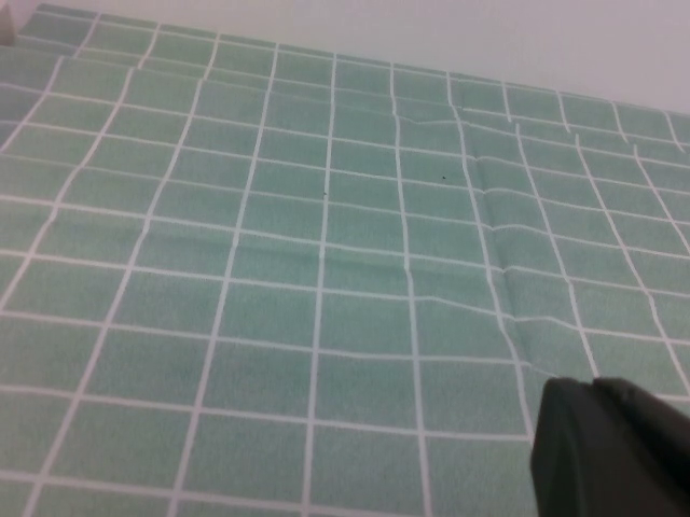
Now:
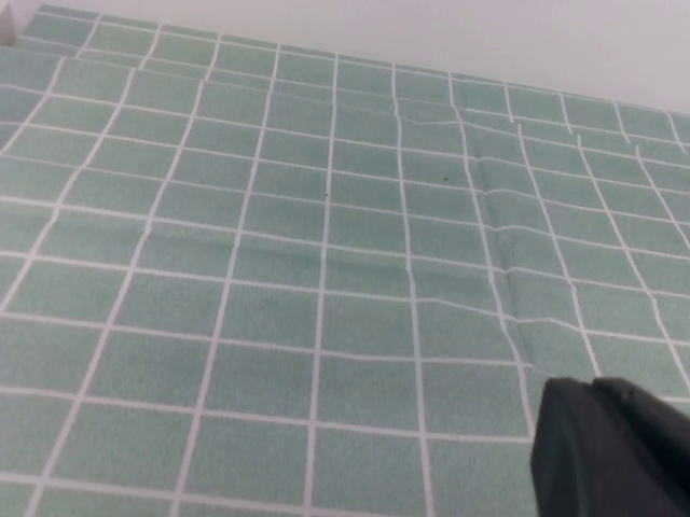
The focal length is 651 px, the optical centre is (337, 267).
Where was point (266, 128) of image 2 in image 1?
[265, 127]
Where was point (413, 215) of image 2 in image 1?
[411, 214]
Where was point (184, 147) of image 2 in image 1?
[183, 146]
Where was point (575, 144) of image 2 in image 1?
[573, 144]
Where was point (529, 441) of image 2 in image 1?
[527, 439]
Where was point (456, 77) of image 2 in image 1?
[455, 76]
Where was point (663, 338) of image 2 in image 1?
[660, 337]
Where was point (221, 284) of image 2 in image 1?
[219, 283]
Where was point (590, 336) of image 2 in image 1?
[587, 335]
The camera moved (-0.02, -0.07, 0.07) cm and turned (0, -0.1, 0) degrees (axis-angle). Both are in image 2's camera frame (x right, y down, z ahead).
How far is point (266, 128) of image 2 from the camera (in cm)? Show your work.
In image 1: (265, 127)
Lens distortion: small
With the camera's turn undone = (265, 127) rotated by (0, 0.1, 0) degrees = (266, 127)
Disparity in y = 127 - 128 = -1 px, too small to triangulate
Estimated depth ≈ 50.7 cm
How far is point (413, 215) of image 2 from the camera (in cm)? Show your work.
In image 1: (411, 214)
Lens distortion: small
With the camera's turn undone = (411, 214) rotated by (0, 0.1, 0) degrees = (412, 214)
Disparity in x = 412 - 413 = -1 px, too small to triangulate
Estimated depth ≈ 44.9 cm
